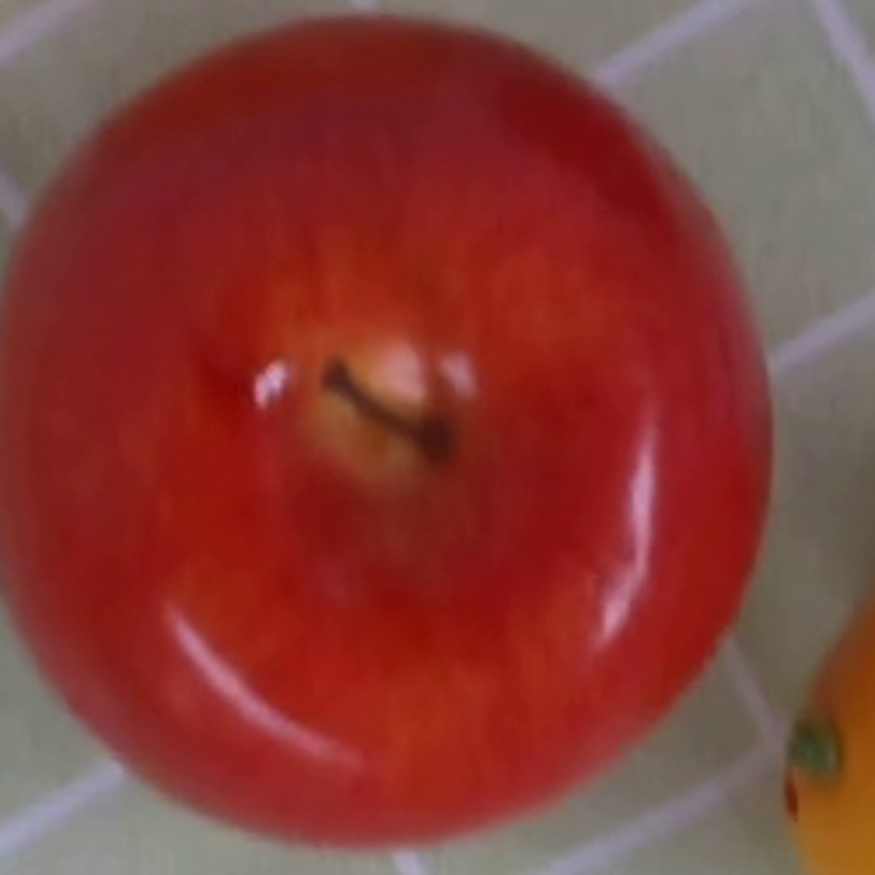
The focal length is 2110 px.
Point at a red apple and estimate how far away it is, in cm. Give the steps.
Pixel: (379, 397)
Endpoints: (372, 19), (372, 845)
Size in the image = 845 − 19 = 826 px
True size ≈ 7.9 cm
Depth = focal length × true size ÷ size in the image = 2110 × 7.9 ÷ 826 = 20.2 cm
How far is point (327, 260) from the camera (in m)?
0.189
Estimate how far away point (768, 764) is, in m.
0.261
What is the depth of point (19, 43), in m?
0.251
